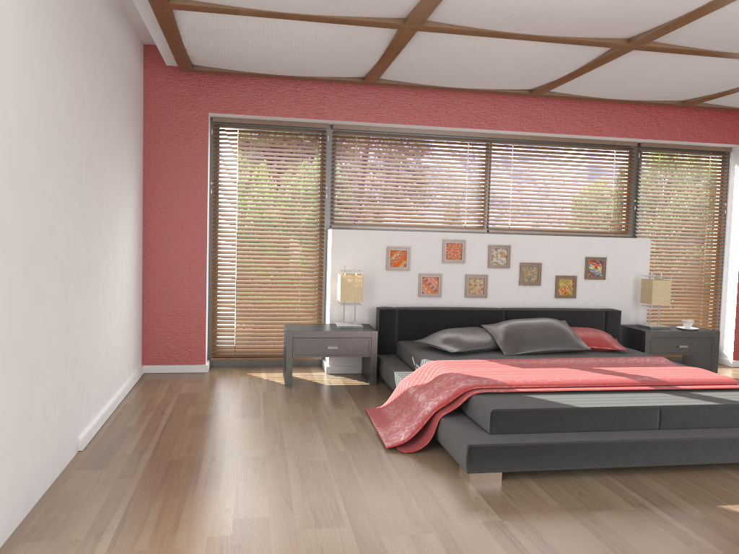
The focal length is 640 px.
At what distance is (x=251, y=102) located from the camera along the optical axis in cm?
517

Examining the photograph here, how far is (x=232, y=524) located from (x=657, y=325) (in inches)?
171

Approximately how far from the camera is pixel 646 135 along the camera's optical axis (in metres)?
5.81

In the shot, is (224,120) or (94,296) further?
(224,120)

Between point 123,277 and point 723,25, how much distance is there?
3960 mm

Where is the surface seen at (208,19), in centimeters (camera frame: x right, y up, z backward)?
(-93, 149, -370)

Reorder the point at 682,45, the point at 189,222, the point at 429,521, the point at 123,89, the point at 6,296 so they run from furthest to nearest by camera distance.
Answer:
1. the point at 189,222
2. the point at 123,89
3. the point at 682,45
4. the point at 429,521
5. the point at 6,296

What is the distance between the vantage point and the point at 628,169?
5982mm

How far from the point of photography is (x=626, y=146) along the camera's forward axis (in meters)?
6.01

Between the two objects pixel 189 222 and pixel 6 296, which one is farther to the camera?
pixel 189 222

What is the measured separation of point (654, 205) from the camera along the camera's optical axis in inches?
239

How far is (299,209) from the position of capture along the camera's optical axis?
5.48 metres

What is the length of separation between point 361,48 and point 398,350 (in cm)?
232

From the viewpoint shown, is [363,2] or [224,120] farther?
[224,120]

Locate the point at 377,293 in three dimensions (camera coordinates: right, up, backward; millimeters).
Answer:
(63, -136, -5361)

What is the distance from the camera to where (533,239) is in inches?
220

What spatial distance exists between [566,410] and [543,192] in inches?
123

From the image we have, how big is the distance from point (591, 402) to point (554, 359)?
0.98 meters

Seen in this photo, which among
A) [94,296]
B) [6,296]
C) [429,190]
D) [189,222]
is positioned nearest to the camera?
[6,296]

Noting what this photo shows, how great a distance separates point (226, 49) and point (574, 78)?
252 centimetres

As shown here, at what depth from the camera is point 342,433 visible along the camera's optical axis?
371cm

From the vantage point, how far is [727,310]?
20.3 ft

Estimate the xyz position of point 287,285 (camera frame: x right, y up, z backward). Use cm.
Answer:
(-71, -7, -551)
